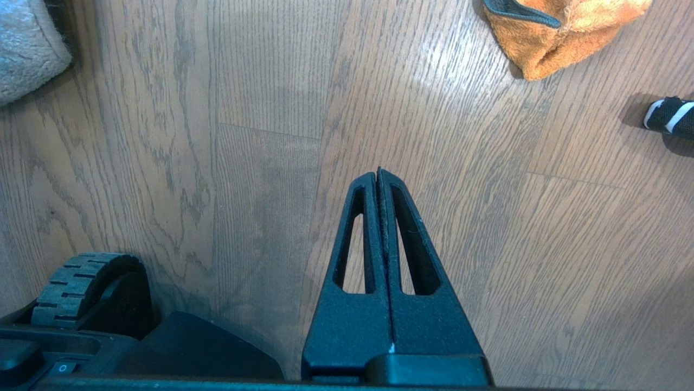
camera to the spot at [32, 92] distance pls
41.9 centimetres.
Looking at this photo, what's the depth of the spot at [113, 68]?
40.4 centimetres.
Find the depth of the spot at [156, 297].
51.8 centimetres.
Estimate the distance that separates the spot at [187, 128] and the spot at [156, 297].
26.9 centimetres.
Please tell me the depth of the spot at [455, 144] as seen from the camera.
41.7 centimetres.
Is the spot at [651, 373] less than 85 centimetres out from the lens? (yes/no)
Yes.
